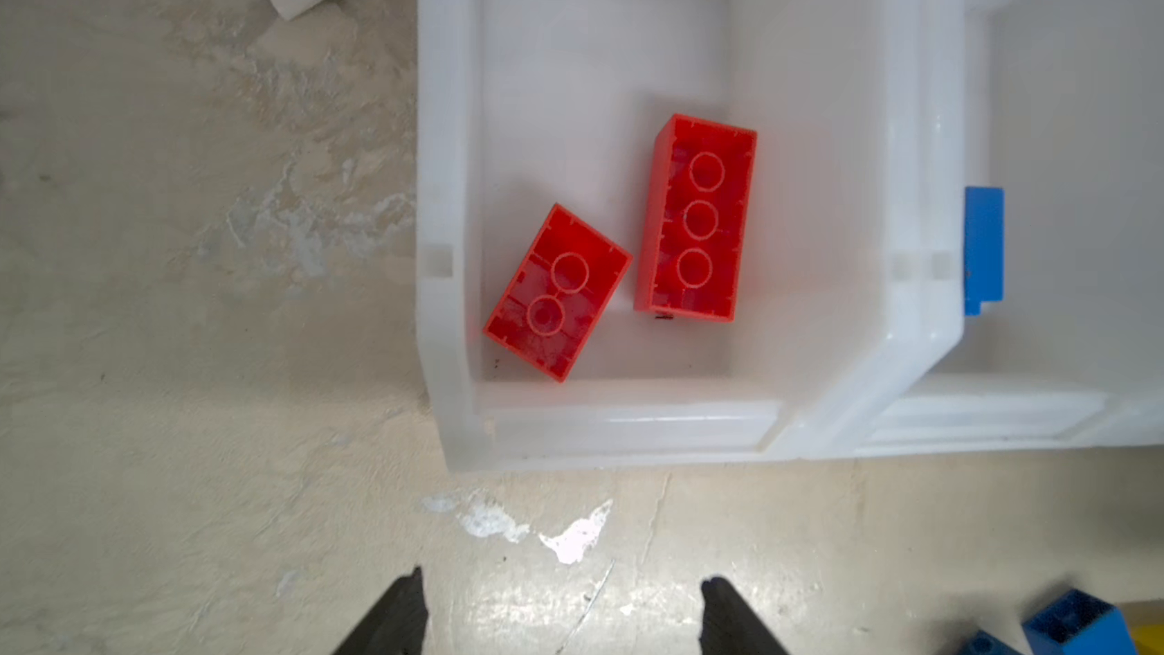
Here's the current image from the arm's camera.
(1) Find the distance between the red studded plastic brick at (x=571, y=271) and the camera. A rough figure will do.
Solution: The distance from the camera to the red studded plastic brick at (x=571, y=271) is 0.16 metres.
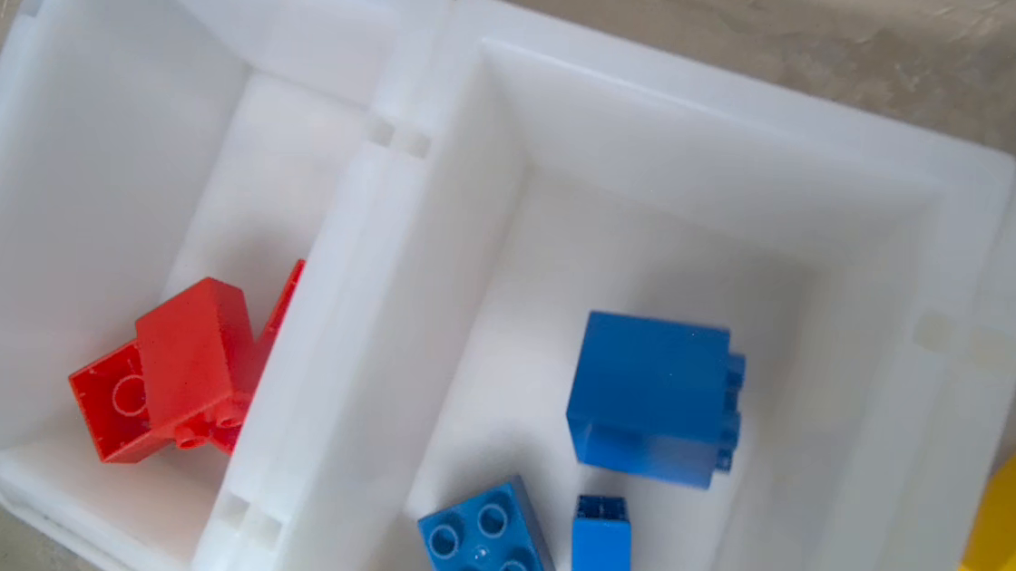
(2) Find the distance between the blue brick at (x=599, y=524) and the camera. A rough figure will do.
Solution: The distance from the camera to the blue brick at (x=599, y=524) is 0.17 metres.
